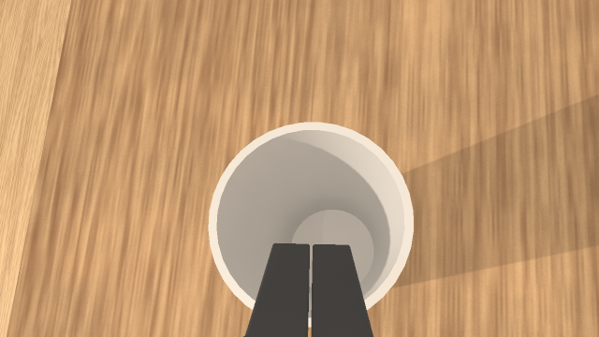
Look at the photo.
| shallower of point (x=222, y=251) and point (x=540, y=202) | point (x=222, y=251) |
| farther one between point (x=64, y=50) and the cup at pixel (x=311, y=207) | point (x=64, y=50) |
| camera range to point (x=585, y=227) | 0.277 metres |
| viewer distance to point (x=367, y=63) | 0.315 metres |
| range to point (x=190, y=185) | 0.311 metres |
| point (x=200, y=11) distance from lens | 0.338 metres |
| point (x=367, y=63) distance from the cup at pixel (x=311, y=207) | 0.092 metres |
